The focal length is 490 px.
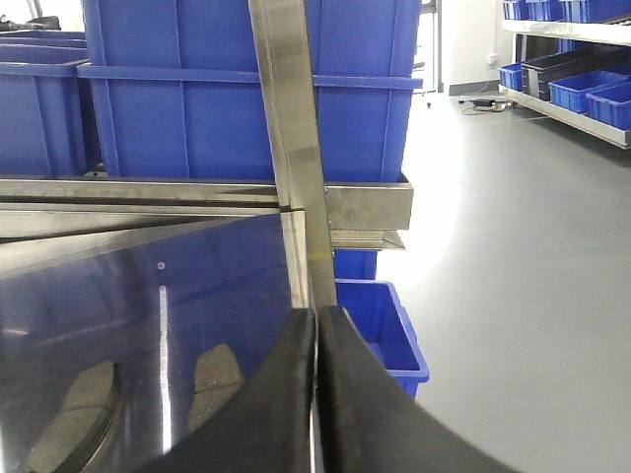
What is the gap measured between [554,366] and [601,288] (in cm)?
65.7

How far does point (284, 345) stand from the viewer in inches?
4.05

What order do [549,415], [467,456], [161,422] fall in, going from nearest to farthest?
1. [467,456]
2. [161,422]
3. [549,415]

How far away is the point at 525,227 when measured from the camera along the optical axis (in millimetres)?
2845

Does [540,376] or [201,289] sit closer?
[201,289]

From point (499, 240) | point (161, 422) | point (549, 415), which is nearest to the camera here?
point (161, 422)

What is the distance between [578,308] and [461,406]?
81.6cm

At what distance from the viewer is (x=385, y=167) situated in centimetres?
76.8

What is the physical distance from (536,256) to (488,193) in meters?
0.95

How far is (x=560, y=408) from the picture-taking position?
1465 mm

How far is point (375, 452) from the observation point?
6.4 cm

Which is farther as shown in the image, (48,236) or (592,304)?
(592,304)

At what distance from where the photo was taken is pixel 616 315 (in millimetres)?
1882

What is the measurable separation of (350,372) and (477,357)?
5.967 ft

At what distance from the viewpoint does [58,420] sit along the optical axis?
32.6 cm

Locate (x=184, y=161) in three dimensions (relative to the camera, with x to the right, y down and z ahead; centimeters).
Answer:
(-19.7, -9.1, 72.9)

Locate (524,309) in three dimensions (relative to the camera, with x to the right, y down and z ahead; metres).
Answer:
(0.865, 0.367, 2.045)

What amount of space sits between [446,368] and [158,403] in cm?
148.7

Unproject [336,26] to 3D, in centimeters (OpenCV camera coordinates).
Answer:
(2.8, -27.4, 68.2)

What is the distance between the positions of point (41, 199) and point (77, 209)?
6.5 centimetres

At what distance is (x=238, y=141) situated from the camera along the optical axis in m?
0.72

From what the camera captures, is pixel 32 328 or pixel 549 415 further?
pixel 549 415

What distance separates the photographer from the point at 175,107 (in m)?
0.70
